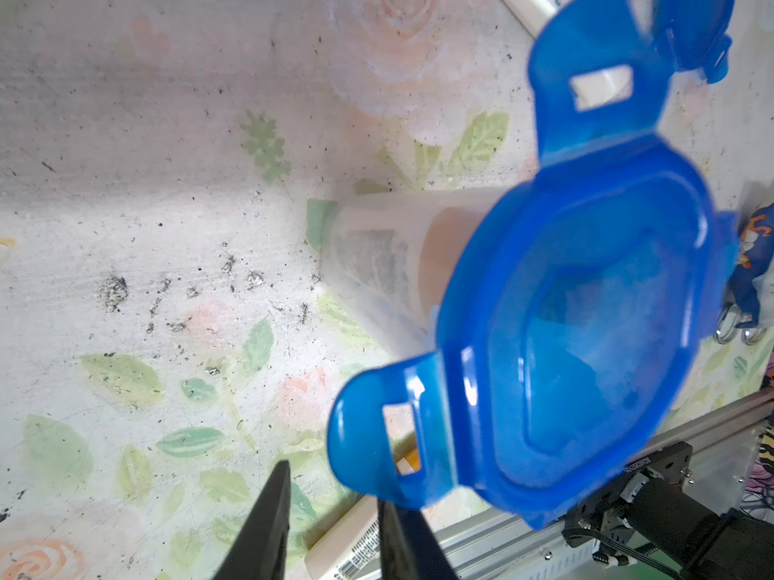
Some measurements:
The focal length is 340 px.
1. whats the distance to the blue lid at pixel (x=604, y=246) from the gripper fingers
It's 87 mm.
